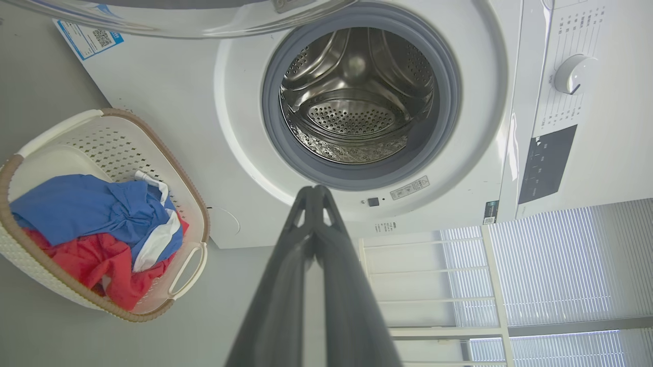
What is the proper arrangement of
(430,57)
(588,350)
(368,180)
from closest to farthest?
1. (430,57)
2. (368,180)
3. (588,350)

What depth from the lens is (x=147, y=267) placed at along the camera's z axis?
0.40 metres

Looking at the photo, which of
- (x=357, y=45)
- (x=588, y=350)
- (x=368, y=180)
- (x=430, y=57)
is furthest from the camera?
(x=588, y=350)

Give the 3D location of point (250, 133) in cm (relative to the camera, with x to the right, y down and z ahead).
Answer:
(-14.6, -8.7, 49.1)

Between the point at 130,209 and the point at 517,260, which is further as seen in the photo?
the point at 517,260

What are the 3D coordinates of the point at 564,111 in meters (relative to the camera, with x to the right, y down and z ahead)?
(0.407, -0.113, 0.405)

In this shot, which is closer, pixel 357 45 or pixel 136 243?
pixel 136 243

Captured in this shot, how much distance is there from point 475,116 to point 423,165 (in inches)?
4.88

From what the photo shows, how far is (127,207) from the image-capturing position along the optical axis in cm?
40.2

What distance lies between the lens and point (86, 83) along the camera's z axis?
1.498 feet

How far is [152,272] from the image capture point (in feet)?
1.36

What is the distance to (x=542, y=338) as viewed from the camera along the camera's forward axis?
1.41 m

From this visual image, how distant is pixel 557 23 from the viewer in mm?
329

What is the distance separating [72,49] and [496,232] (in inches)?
78.72

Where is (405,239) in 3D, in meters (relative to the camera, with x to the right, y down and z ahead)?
(0.616, 0.479, 1.909)

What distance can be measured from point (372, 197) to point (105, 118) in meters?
0.49

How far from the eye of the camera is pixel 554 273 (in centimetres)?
144.4

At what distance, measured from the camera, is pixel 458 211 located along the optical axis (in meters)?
0.53

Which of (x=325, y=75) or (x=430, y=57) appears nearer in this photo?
(x=430, y=57)

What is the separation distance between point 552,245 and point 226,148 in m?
1.92

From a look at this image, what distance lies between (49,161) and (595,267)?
2.32 m

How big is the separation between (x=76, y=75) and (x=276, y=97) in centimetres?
37.8

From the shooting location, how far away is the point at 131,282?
390 millimetres
